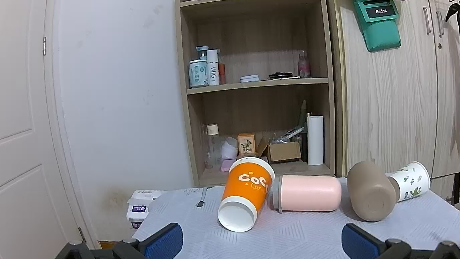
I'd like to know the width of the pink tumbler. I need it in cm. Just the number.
6.2

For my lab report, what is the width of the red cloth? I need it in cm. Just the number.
red cloth not found

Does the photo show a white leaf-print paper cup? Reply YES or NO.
YES

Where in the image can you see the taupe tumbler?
(371, 196)

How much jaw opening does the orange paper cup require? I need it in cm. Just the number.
7.0

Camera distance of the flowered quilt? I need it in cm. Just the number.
flowered quilt not found

